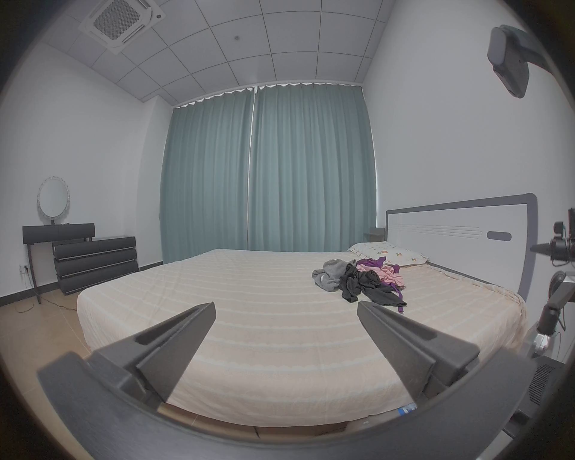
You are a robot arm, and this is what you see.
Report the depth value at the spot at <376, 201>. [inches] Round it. 74 in.
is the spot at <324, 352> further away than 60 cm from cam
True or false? False.
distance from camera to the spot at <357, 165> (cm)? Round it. 187 cm.
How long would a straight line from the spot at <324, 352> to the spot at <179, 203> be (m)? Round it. 2.62 m.
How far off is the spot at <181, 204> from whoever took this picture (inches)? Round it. 83 in.
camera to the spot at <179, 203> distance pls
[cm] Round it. 212 cm.
